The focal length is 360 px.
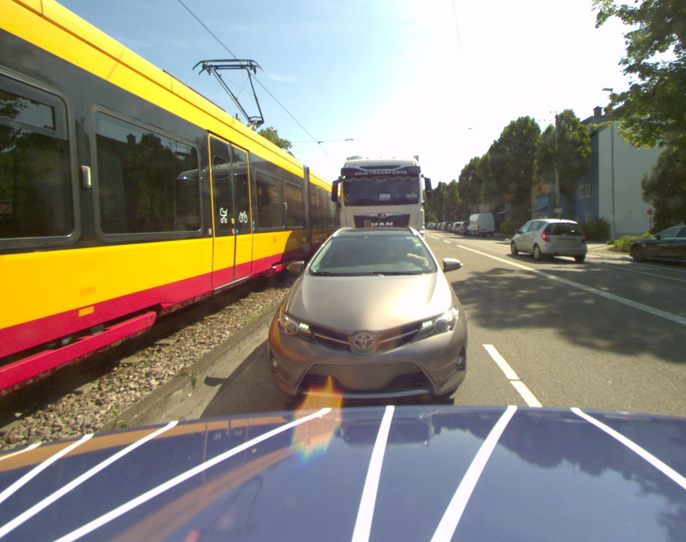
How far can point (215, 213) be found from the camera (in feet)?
23.1

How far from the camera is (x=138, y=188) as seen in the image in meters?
4.56

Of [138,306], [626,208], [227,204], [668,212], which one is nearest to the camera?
[138,306]

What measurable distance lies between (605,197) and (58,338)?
35.2 metres

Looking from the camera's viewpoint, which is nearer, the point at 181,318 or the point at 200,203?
the point at 181,318

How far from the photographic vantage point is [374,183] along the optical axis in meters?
10.00

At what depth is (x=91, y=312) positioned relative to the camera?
371 cm

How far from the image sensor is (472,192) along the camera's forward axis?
59.2 metres

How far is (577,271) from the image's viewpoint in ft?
35.1

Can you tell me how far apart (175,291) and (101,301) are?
3.80 ft

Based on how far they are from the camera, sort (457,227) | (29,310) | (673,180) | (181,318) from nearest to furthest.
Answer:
(29,310) < (181,318) < (673,180) < (457,227)

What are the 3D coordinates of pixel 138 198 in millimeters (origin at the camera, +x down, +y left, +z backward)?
(-844, 2258, -4367)

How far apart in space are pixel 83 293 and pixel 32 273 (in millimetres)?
471

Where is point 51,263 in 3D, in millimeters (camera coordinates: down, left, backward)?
(-87, 2264, -3222)

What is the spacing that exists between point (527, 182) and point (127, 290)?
42.8 m

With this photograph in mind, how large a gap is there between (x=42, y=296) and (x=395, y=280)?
9.96ft

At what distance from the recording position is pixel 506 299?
7181 mm

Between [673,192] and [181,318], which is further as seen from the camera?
[673,192]

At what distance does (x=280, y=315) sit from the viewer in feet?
11.1

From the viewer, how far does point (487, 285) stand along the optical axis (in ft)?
28.6

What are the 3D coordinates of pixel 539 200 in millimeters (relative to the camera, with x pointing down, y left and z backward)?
(-7309, -20638, -34667)

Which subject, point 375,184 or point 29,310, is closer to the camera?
point 29,310

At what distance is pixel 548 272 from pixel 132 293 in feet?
34.6
